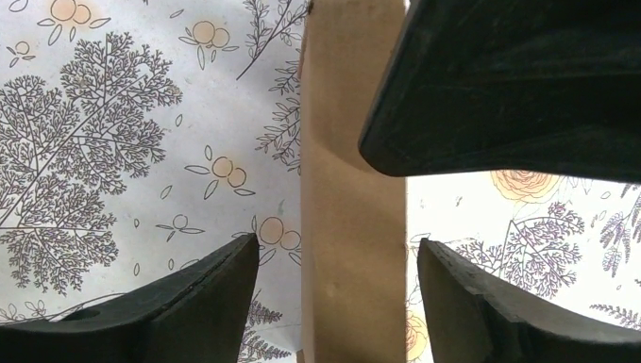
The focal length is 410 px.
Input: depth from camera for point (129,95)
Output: around 0.186 meters
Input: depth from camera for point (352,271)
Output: around 0.103 meters
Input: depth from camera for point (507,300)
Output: around 0.086 meters
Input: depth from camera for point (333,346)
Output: around 0.104 meters
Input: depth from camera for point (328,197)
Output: around 0.104 meters
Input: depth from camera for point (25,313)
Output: around 0.185 meters
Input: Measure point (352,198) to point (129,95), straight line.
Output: around 0.132 meters
